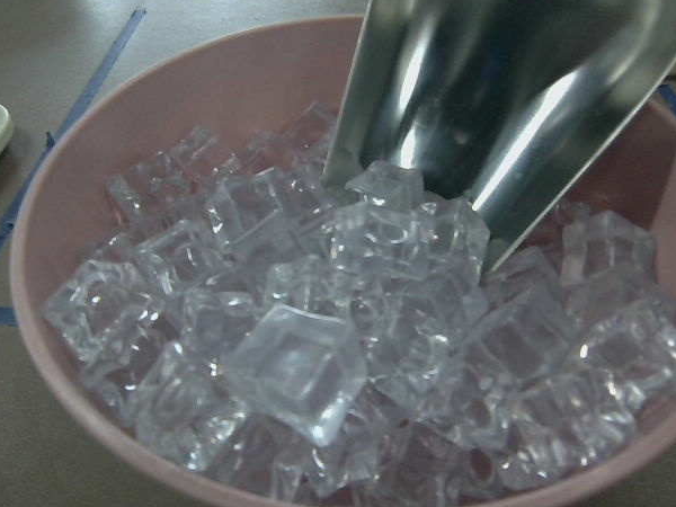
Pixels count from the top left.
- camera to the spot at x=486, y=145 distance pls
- Approximately 18.9cm
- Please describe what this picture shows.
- A shiny metal scoop rests among clear, ice-like cubes in a pink container, which stands on a grey surface marked with blue tape.
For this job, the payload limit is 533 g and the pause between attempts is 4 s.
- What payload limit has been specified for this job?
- The specified payload limit is 533 g.
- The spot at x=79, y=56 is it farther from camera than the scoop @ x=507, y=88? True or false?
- True
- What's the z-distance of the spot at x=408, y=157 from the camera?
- Approximately 20.0cm
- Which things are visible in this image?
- Clear cubes, a pink container, a metal scoop, blue tape and a grey surface are visible.
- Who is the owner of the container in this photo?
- The photo cannot tell.
